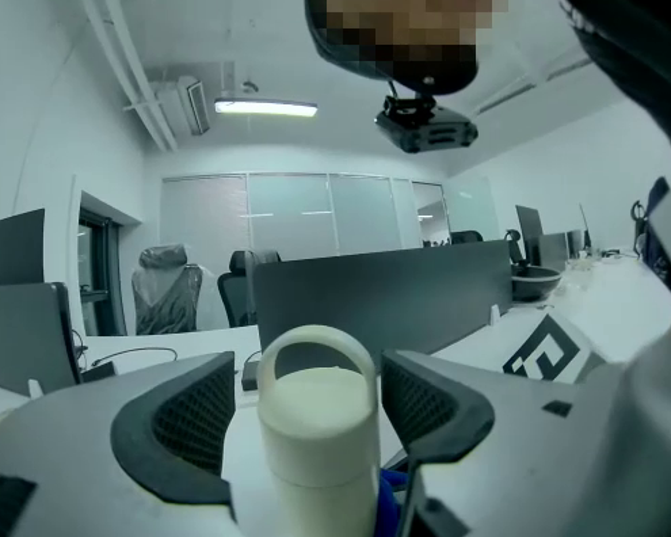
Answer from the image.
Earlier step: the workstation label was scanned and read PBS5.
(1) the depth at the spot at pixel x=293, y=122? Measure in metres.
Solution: 2.64
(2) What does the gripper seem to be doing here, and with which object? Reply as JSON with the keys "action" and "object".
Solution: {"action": "grasping or handling", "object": "bottle with a loop handle"}
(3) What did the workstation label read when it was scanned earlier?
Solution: The workstation label read PBS5.
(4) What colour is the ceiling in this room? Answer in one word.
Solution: White
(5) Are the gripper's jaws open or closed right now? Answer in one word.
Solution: Open
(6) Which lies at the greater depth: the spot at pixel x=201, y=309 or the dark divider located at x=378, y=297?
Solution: spot at pixel x=201, y=309
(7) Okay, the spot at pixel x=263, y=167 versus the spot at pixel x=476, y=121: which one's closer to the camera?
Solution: spot at pixel x=263, y=167
